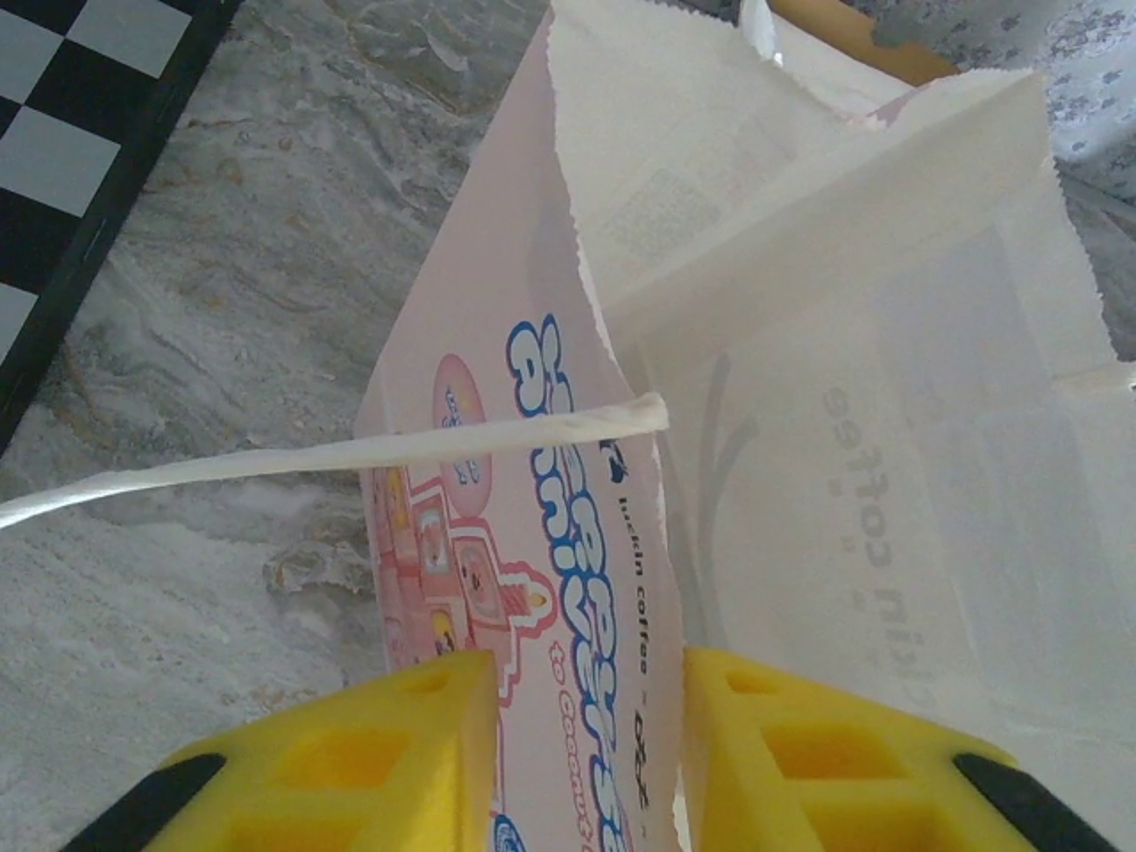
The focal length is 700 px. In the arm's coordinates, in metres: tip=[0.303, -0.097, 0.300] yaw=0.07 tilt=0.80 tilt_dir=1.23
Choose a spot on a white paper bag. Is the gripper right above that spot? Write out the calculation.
White paper bag: at (852, 444)
Going straight down, the gripper lands at: (561, 683)
Error right in the image ≈ 0.104 m
Error up in the image ≈ 0.057 m
Image right, in the arm's axes = (cos(yaw), sin(yaw)) = (cos(0.07), sin(0.07)) = (0.998, 0.070)
Image up, in the arm's axes = (-sin(yaw), cos(yaw)) = (-0.070, 0.998)
Move = error right × image right + error up × image up = 0.104 × (0.998, 0.070) + 0.057 × (-0.070, 0.998) = (0.100, 0.064) m
Goal = tip + move = (0.303, -0.097) + (0.100, 0.064) = (0.403, -0.033) m
Distance to move = √(0.100² + 0.064²) = 0.119 m
Lined up (within 0.02 m)? 0.119 ≥ 0.02, so no
